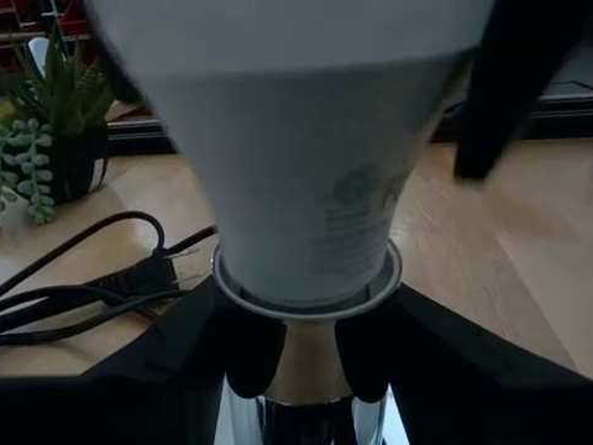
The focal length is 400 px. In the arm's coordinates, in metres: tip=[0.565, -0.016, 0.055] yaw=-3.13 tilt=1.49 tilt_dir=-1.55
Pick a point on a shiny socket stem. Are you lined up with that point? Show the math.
Shiny socket stem: pixel (304, 394)
Going straight down, the gripper lands at: (311, 431)
Error right in the picture ≈ -0.002 m
Error up in the picture ≈ -0.029 m (measured in the arm's xy plane; from this camera angle, the point appears above the landing spot)
Picture right, in the arm's axes = (cos(yaw), sin(yaw)) = (cos(-3.13), sin(-3.13)) = (-1.000, -0.012)
Picture up, in the arm's axes = (-sin(yaw), cos(yaw)) = (0.012, -1.000)
Move = error right × picture right + error up × picture up = -0.002 × (-1.000, -0.012) + (-0.029) × (0.012, -1.000) = (0.002, 0.029) m
Goal = tip + move = (0.565, -0.016) + (0.002, 0.029) = (0.567, 0.013) m
Length of the move = √(0.002² + 0.029²) = 0.029 m
Lined up (within 0.02 m)? 0.029 ≥ 0.02, so no
